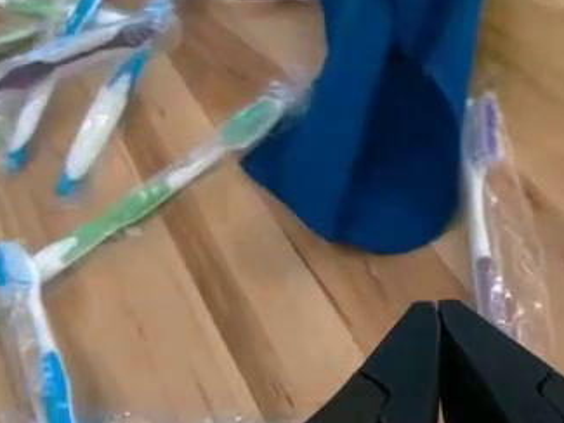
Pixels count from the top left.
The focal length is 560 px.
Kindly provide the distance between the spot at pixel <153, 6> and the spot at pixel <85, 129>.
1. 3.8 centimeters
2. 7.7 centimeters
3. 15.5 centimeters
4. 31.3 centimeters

2.

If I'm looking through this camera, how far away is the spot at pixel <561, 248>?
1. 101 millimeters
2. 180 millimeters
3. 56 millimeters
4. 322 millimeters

2.

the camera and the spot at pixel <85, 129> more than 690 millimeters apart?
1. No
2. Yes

1.

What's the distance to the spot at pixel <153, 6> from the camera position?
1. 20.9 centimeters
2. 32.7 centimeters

2.

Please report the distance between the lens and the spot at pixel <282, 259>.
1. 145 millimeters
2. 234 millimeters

2.

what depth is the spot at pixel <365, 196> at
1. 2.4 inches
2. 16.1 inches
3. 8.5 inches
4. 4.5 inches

3.

